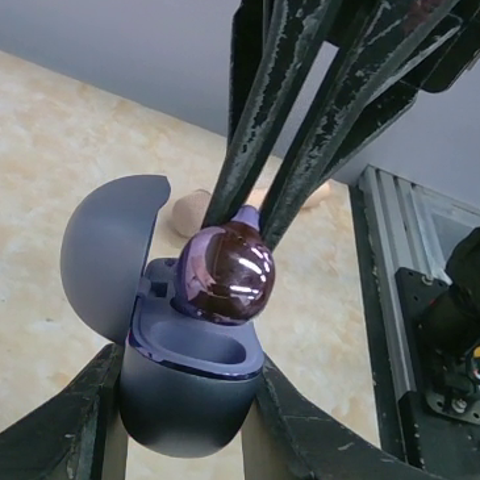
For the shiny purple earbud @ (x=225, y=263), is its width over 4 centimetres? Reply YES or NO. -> NO
